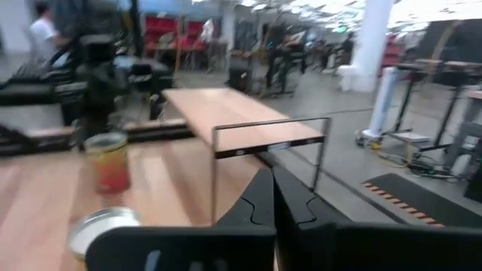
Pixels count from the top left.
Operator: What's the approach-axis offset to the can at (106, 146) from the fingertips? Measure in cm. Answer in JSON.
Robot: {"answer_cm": 30.3}
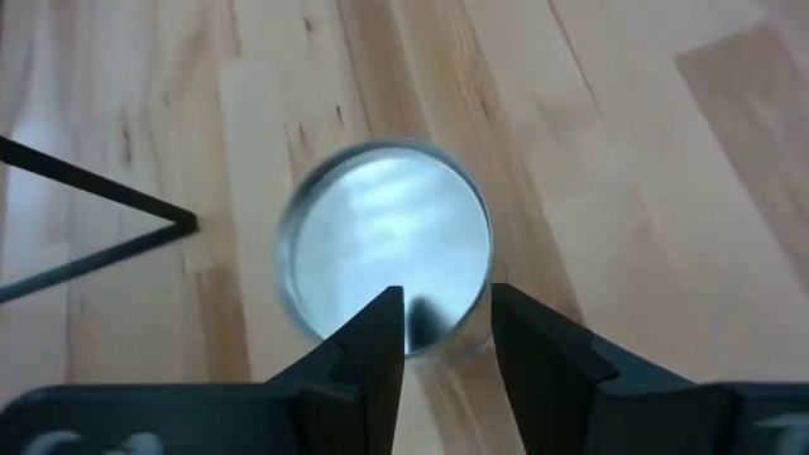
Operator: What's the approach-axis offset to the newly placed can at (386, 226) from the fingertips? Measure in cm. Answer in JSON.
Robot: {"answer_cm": 3.4}
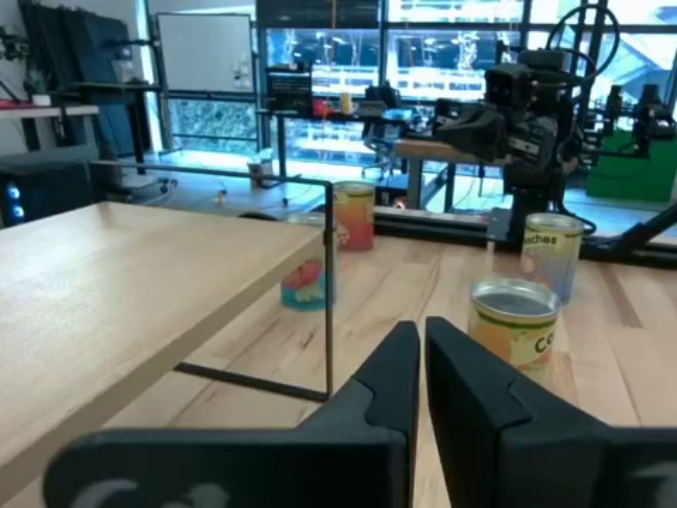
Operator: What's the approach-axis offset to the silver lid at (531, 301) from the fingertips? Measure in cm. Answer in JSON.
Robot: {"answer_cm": 22.1}
